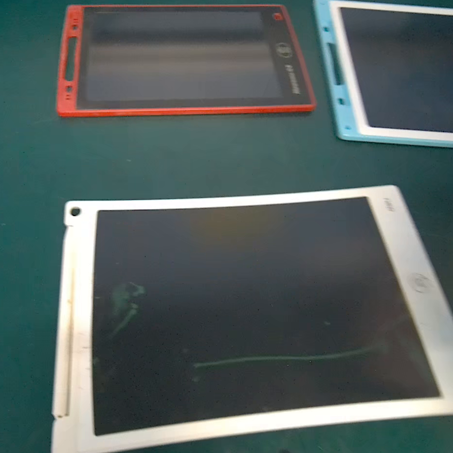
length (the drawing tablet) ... 25 cm
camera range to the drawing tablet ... 21 cm
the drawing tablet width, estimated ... 15 cm
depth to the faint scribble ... 21 cm
